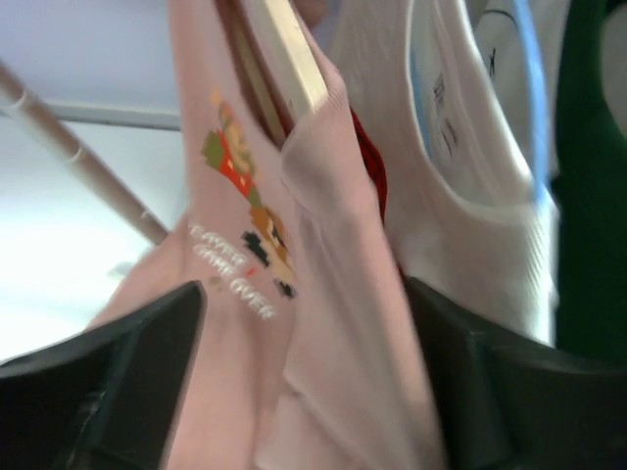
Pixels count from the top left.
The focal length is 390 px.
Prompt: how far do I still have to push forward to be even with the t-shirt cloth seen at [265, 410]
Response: 40 mm

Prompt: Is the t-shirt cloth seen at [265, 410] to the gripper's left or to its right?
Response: left

